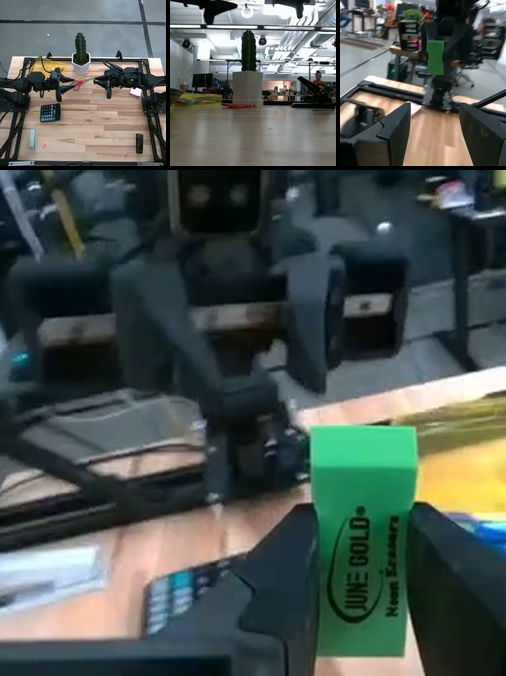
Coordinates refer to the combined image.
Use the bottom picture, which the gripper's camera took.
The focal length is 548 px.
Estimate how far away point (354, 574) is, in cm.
10.3
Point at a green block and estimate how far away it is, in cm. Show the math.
Pixel: (363, 542)
Edge pixels: (363, 426), (363, 658)
Apparent size = 658 − 426 = 232 px
Physical size ≈ 4.6 cm
Distance from the camera = focal length × physical size ÷ apparent size = 548 × 4.6 ÷ 232 = 10.9 cm
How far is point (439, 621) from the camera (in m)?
0.080
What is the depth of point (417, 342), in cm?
315.7
